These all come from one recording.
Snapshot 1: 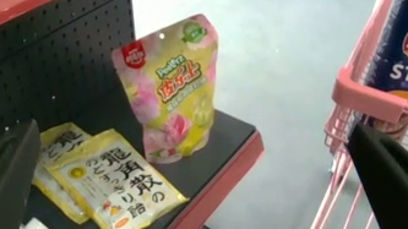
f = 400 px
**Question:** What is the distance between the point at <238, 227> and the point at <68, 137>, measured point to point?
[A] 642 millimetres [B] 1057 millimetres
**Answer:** A

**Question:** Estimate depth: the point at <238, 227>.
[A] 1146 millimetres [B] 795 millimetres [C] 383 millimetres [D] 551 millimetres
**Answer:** A

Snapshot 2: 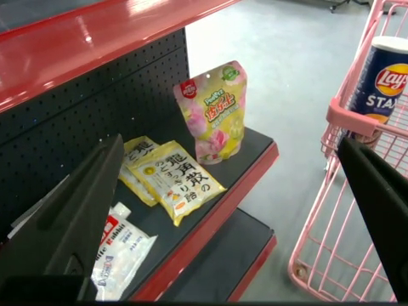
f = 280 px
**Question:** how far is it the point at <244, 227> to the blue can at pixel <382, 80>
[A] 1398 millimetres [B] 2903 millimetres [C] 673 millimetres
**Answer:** C

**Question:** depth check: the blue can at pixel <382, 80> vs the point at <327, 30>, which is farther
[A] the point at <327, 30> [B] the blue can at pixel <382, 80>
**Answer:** A

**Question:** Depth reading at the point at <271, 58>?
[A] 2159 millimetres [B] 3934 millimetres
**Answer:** A

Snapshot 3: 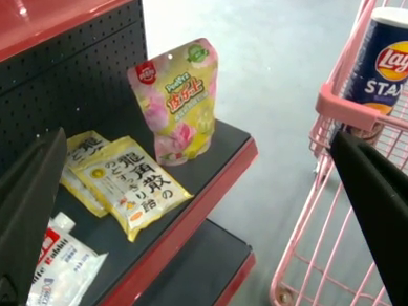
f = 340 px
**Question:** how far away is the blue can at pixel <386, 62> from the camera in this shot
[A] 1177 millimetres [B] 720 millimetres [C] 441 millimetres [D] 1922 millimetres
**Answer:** C

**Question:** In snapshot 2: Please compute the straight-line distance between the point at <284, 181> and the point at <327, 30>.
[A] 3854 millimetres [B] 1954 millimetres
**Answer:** B

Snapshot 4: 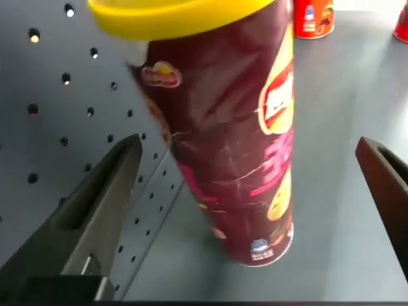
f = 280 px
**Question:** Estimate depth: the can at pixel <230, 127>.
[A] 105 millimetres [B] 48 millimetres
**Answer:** A

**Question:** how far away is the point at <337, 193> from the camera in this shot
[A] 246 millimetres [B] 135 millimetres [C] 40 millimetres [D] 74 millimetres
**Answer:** A

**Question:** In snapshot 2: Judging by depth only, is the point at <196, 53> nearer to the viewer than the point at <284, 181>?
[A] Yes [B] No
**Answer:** B

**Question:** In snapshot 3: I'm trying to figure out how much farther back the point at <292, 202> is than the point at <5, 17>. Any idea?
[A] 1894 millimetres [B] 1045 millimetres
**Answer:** B

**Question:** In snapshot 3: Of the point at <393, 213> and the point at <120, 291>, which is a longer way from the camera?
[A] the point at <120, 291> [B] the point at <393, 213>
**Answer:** A

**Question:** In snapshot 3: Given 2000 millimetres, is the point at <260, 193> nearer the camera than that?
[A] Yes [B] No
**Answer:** A

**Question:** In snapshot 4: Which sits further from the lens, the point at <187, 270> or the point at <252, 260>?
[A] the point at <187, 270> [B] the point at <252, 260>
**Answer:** A

